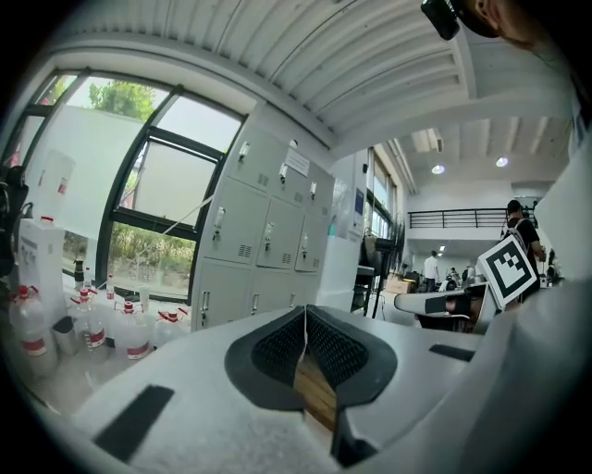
### Point 180,188 vs point 357,184: is the first one nearer the camera? Reply YES or NO.
YES

### Where along the depth axis is point 329,139, counting from the camera? Tell me briefly.
Its depth is about 1.75 meters.

### When you look at this picture and think about how far things are from the camera, which would you say is nearer, point 200,314 or point 350,293? Tell me briefly.
Point 200,314 is the nearer one.

### Out of point 408,266 and point 219,141, which one is the farther away? Tell me briefly.
Point 408,266, I'd say.

### How far from point 200,314 is point 329,139? Tell me briefly.
Approximately 2.36 meters.

### What's the 3D distance point 357,184 to point 408,266? Tell me briefly.
Roughly 4.11 meters.

